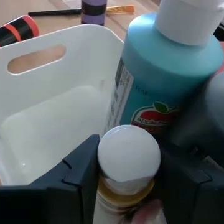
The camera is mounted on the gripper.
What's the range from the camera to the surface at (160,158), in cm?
9.0 cm
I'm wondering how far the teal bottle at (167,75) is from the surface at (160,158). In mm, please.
37 mm
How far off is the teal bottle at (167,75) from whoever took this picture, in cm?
8.7 cm
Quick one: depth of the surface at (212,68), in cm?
8.7 cm
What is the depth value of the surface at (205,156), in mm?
85 mm
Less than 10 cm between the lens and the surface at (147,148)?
Yes
